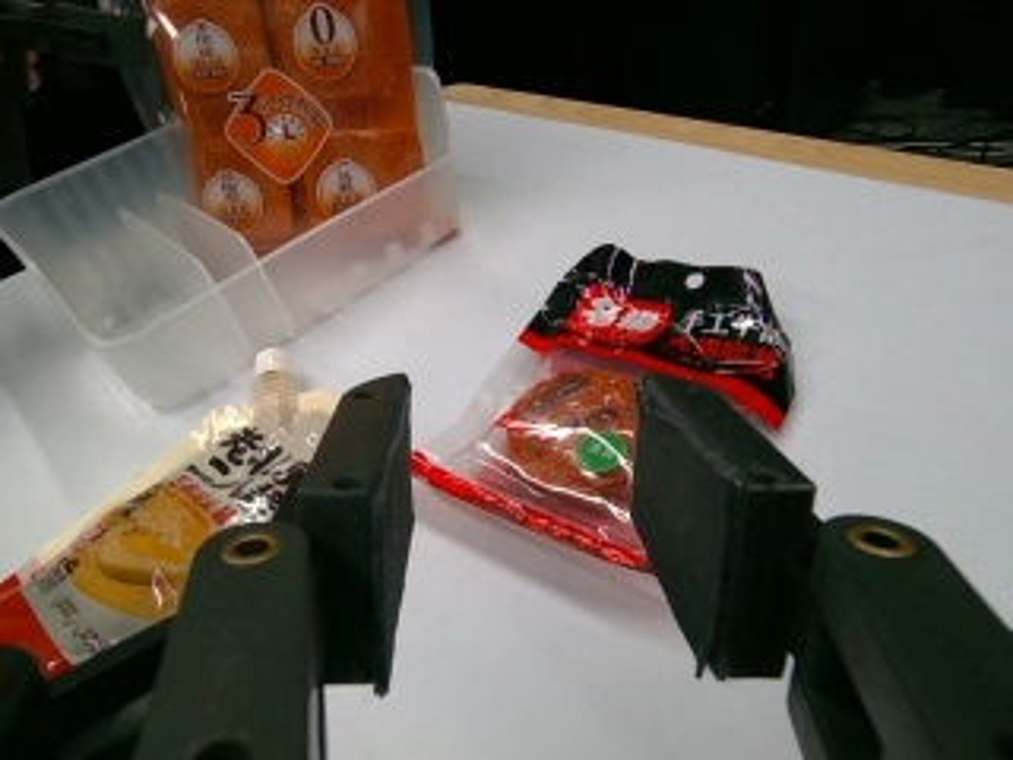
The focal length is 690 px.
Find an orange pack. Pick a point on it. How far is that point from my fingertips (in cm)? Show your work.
Where the fingertips would meet: pixel (521, 433), depth ≈ 11.2 cm
Orange pack: pixel (289, 71), depth ≈ 38.0 cm
Forward = object depth - fingertip depth = 38.0 - 11.2 = 26.8 cm
Right of the fingertips ≈ -10.7 cm
Down from the fingertips ≈ -18.1 cm
Distance = √(forward² + right² + down²) = √(26.8² + (-10.7)² + (-18.1)²) = 34.1 cm
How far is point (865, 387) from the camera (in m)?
0.261
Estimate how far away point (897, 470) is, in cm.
23.1
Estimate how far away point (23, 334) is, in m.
0.452
